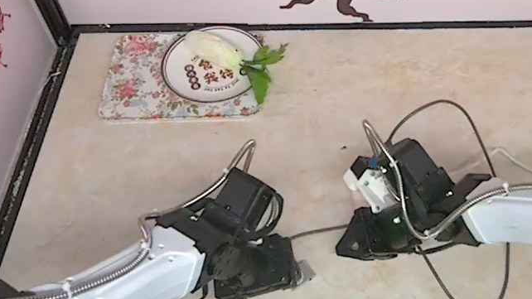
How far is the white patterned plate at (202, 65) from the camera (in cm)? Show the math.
Edges: (161, 65), (243, 65)
True span: about 16.0 cm
Span in the image = 243 - 161 = 82 px
Focal length: about 600 px
Depth = focal length * true span / span in the image = 600 * 16.0 / 82 = 117.1 cm
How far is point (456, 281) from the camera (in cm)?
89.5
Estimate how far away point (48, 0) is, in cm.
117.1
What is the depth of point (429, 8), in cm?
125.6
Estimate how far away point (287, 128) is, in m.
1.079
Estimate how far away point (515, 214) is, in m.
0.611
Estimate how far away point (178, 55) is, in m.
1.162
